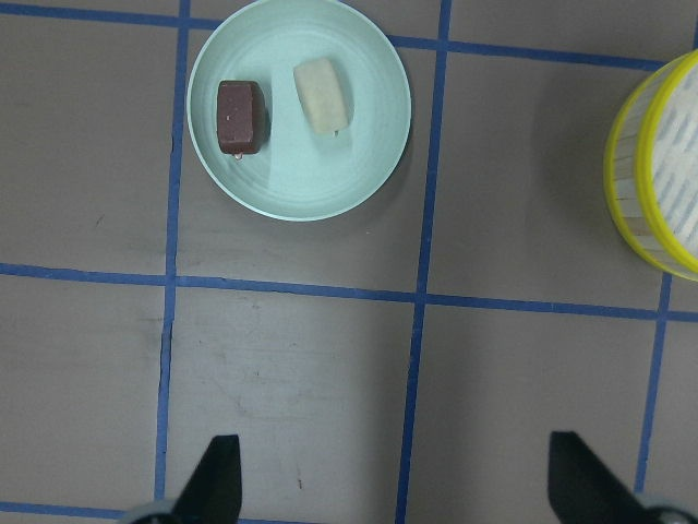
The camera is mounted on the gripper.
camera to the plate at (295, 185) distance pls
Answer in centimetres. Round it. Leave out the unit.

48

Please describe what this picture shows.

The picture shows an overhead view of a pale round plate holding one dark brown and one whitish block-shaped item, with a yellow-rimmed round container at the right and two dark gripper fingers at the lower edge, over a surface with blue grid lines.

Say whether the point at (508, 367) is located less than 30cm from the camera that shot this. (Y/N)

N.

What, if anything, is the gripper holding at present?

Nothing

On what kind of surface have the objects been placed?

A flat surface marked with a blue grid

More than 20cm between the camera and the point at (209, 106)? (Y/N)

Y.

